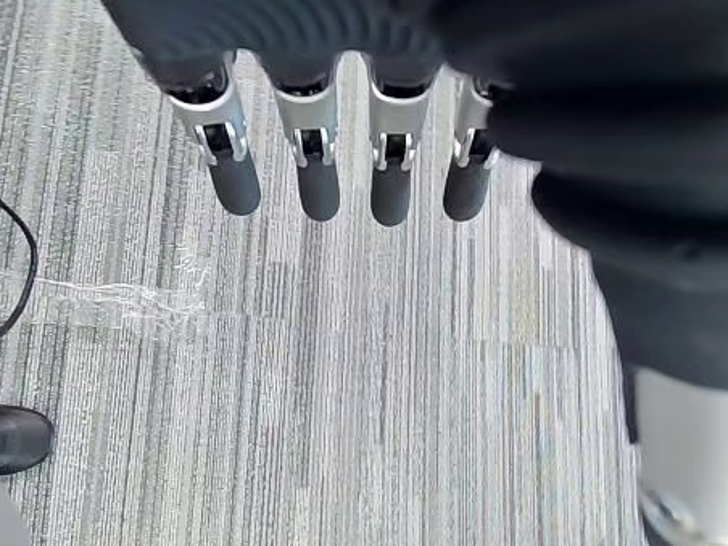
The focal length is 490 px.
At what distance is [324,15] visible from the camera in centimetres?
6.7

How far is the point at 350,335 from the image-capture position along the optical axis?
0.708 metres

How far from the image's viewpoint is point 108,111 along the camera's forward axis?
1.965ft

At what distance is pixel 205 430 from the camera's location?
59.5 cm

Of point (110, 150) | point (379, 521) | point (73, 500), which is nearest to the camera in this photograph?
point (73, 500)

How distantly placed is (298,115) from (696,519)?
0.134m

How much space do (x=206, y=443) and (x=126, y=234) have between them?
0.269m

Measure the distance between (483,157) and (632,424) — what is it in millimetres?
80

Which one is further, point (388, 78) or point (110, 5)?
point (388, 78)

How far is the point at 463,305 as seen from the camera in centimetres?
83.0

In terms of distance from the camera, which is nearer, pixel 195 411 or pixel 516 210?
pixel 195 411

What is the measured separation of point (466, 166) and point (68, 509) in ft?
1.934

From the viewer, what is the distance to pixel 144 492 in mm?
556

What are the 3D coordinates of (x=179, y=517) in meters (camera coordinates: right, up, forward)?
(-0.217, -0.289, 0.569)

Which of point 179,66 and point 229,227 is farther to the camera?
point 229,227

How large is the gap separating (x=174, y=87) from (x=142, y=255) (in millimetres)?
525

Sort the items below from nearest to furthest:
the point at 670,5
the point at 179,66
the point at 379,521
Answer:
the point at 670,5 < the point at 179,66 < the point at 379,521

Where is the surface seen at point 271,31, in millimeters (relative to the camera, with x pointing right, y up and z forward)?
(-13, 35, 74)

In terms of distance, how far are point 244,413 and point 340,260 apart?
251mm

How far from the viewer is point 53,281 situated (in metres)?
0.548

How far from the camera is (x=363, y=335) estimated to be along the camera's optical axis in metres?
0.719

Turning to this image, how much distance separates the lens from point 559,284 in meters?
0.983

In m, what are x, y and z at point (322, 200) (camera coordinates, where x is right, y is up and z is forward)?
(-0.015, 0.027, 0.183)
